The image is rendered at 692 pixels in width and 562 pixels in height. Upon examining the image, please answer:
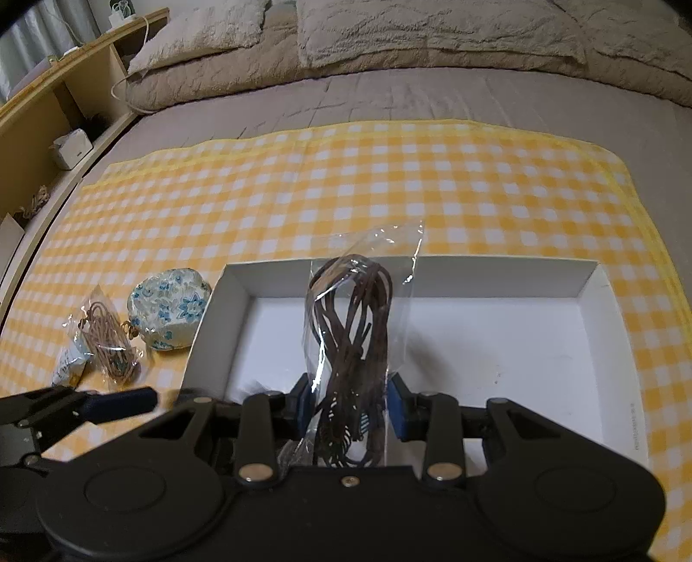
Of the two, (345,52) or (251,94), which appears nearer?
(345,52)

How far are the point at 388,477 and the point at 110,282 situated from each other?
44.8 centimetres

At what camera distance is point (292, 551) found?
37 mm

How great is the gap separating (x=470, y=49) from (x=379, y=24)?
0.213m

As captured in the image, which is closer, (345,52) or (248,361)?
(248,361)

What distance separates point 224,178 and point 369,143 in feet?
0.719

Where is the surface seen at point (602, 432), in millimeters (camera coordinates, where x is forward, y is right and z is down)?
(181, 195, 104)

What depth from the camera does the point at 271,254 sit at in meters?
0.334

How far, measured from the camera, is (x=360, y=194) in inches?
14.14

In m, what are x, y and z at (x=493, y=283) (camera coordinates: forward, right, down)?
(0.248, 0.114, -0.013)

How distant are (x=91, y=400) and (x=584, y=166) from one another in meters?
0.586

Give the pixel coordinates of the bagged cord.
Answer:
(355, 328)

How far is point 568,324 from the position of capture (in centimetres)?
23.5

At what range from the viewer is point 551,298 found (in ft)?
0.817

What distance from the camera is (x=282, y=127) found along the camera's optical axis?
49.1cm

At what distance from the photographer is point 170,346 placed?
0.890 ft

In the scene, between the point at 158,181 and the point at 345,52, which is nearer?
the point at 158,181

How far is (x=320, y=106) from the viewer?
0.512 m
